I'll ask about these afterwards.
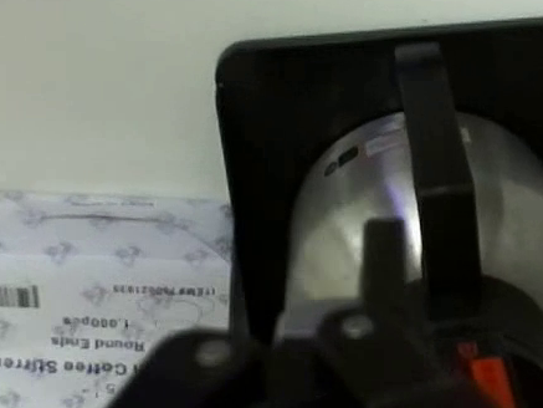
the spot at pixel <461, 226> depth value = 37.2 centimeters.
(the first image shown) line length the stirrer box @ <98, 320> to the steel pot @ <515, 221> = 23.9 centimeters.
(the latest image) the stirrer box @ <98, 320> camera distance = 53.2 centimeters.
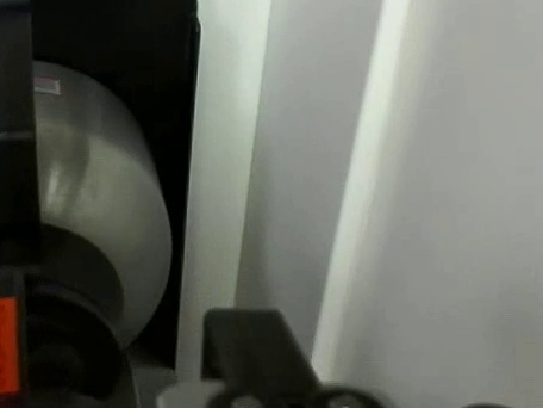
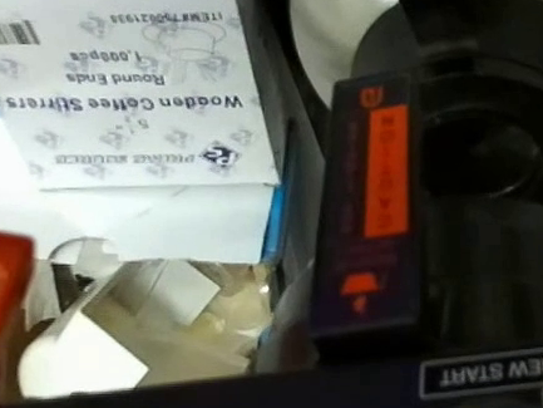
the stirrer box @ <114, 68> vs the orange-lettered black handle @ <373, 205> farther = The stirrer box.
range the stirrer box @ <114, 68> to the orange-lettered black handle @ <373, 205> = 32.7 centimeters.
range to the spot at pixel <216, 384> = 20.5 centimeters.
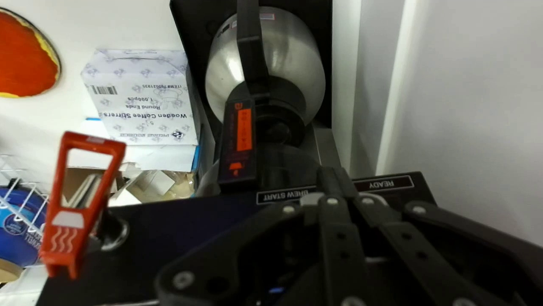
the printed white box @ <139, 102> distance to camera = 47.9 centimeters.
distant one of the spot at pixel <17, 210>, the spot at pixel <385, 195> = The spot at pixel <17, 210>.
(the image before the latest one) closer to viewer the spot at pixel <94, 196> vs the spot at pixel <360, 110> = The spot at pixel <360, 110>.
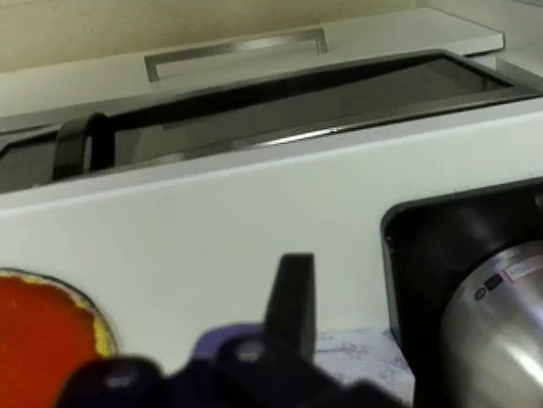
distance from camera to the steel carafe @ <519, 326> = 45.6 centimeters.
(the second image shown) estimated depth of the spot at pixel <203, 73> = 54.1 centimeters.
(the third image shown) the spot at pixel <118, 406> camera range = 20.9 centimeters.
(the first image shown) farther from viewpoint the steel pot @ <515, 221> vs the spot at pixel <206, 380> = The steel pot @ <515, 221>.
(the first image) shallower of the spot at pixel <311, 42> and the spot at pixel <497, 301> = The spot at pixel <497, 301>.
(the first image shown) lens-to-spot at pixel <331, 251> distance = 46.2 centimeters.
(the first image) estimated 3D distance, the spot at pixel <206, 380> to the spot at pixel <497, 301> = 32.2 centimeters.
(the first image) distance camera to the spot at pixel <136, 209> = 55.1 centimeters.
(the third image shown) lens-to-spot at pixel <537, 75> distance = 34.2 centimeters.
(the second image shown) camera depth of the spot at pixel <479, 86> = 33.8 centimeters.
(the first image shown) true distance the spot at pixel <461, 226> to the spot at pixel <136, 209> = 23.8 centimeters.
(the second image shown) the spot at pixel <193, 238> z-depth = 60.2 centimeters.
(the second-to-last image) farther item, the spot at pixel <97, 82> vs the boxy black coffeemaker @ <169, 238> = The spot at pixel <97, 82>.
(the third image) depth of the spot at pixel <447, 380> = 18.7 centimeters.
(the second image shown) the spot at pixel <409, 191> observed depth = 39.6 centimeters.
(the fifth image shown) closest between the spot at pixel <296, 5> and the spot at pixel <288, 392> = The spot at pixel <288, 392>.
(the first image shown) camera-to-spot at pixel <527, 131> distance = 51.7 centimeters.
